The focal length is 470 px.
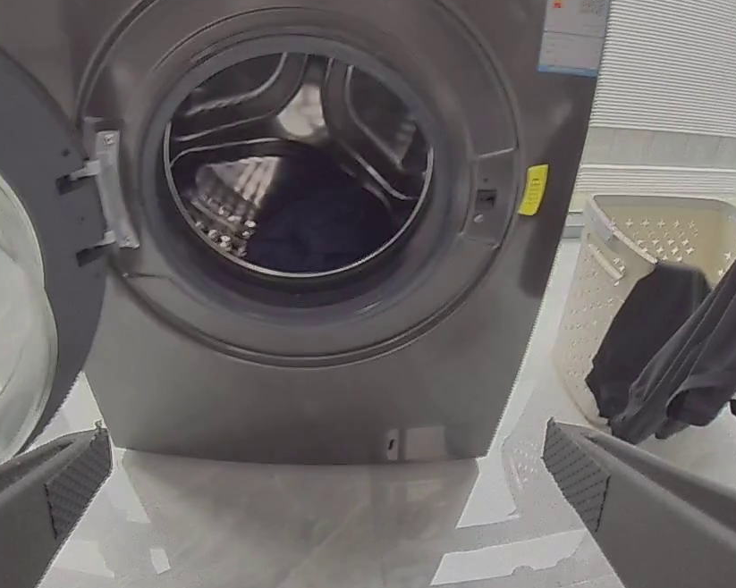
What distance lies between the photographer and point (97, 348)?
54.2 centimetres

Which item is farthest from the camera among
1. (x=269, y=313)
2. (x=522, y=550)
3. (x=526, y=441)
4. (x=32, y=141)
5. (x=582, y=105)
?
(x=526, y=441)

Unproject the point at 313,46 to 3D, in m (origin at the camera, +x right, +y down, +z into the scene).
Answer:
(-0.044, -0.210, 0.355)

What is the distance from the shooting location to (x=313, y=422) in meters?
0.644

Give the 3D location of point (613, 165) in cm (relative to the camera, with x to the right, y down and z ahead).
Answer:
(79.0, -37.8, 135.4)

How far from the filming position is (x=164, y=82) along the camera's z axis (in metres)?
0.363

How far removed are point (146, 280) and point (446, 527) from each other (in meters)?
0.539

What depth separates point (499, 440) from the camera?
794 millimetres

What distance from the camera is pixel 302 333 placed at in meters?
0.551

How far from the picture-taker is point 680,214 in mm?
832

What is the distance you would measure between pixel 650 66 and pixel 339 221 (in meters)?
1.175

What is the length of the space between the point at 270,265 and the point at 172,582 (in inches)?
18.08

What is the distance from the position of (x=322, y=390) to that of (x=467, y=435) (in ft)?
0.800

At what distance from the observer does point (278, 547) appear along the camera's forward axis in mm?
616

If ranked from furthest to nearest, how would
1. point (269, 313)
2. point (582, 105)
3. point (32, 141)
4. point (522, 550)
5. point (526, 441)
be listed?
point (526, 441) → point (522, 550) → point (269, 313) → point (582, 105) → point (32, 141)

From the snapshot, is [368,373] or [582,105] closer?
[582,105]

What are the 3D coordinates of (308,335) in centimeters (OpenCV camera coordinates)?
(-7.0, 5.0, 55.4)

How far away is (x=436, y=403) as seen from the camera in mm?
642

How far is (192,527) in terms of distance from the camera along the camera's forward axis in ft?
2.030

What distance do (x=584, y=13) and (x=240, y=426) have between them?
25.51 inches

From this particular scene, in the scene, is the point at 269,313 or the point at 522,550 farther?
the point at 522,550

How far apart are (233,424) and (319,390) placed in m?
0.144
